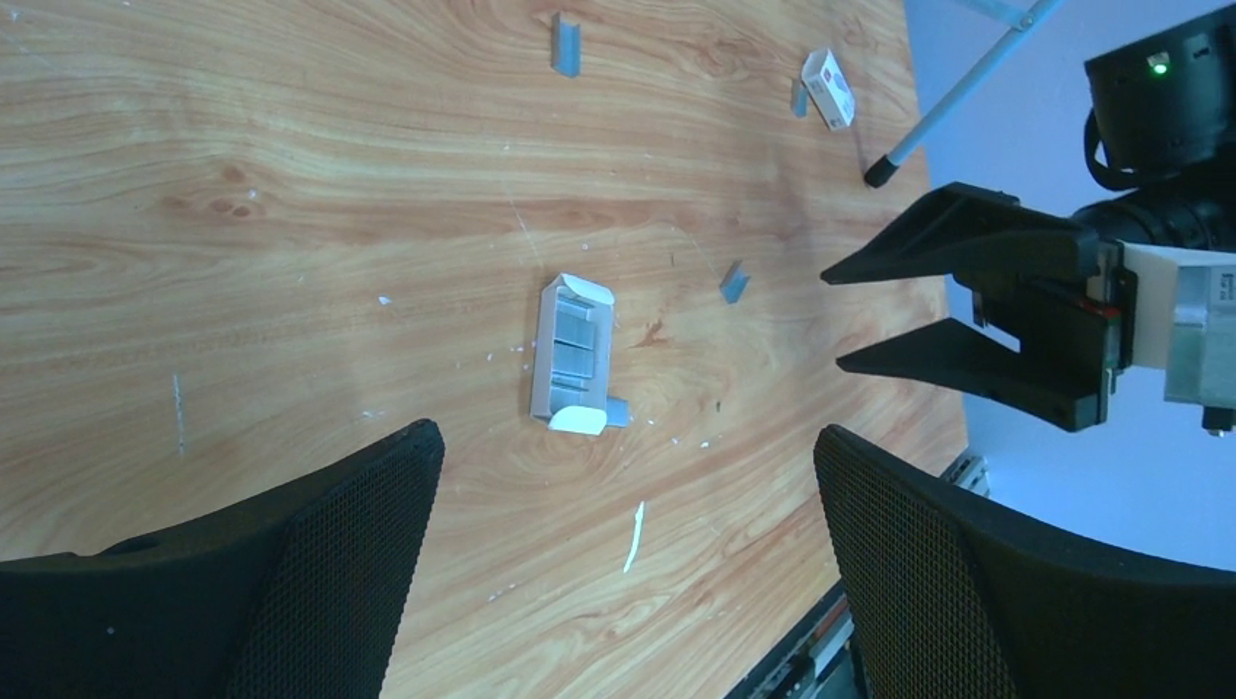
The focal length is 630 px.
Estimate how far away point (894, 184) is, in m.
0.61
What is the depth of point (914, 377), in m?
0.35
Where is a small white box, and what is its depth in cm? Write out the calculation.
Pixel: (825, 83)
Opposite edges: (811, 54), (847, 126)
Size in pixels = sqrt((847 - 811)^2 + (126 - 54)^2) = 80 px
Actual size ≈ 6.1 cm
Distance = focal length * actual size / size in pixels = 630 * 6.1 / 80 = 48.0 cm
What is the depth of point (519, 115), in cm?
27.2
